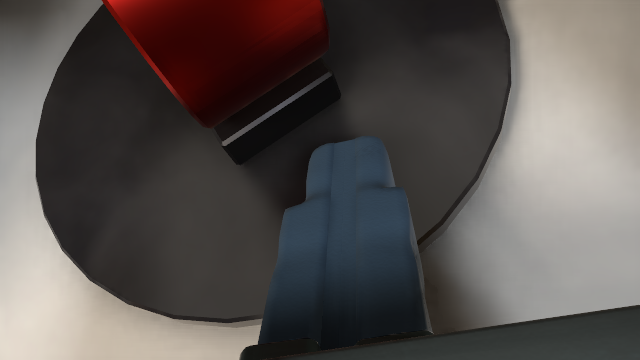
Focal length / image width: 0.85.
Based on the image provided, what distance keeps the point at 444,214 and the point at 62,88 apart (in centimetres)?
15.2

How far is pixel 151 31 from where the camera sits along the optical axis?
11.0 cm

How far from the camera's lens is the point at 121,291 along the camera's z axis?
0.535 feet

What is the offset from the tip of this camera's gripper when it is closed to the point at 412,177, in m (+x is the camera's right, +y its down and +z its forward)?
(0.017, 0.002, 0.004)

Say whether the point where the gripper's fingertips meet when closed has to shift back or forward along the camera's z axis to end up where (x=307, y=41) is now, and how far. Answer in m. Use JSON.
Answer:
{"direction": "back", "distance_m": 0.020}

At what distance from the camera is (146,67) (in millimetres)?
203

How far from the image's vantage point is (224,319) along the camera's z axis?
0.497ft

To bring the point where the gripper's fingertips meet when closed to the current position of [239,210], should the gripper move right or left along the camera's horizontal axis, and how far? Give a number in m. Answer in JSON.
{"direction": "left", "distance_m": 0.034}

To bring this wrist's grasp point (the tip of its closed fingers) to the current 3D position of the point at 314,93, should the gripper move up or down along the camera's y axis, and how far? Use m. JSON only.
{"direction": "up", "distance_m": 0.024}

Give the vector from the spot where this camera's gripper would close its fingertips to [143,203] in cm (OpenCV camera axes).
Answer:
(-6.6, 1.0, 2.3)

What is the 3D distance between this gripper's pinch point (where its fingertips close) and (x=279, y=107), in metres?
0.030

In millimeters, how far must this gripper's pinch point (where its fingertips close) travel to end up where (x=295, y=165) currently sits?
23

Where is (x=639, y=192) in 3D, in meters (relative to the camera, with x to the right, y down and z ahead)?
(0.087, 0.003, 0.149)

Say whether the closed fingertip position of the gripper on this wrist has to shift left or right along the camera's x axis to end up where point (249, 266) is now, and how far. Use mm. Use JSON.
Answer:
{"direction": "left", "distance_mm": 29}

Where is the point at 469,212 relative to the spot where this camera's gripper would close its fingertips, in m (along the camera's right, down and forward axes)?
(0.034, 0.012, 0.006)

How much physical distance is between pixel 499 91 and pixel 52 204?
5.87 inches

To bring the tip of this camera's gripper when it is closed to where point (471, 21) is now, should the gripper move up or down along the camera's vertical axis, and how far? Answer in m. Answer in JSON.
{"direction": "up", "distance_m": 0.048}

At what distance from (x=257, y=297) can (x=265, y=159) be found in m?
0.044

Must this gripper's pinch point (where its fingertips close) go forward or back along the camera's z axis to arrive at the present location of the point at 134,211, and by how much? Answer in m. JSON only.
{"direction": "forward", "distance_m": 0.023}

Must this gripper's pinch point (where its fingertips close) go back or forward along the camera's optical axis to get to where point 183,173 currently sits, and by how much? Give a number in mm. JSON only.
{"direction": "forward", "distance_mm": 25}
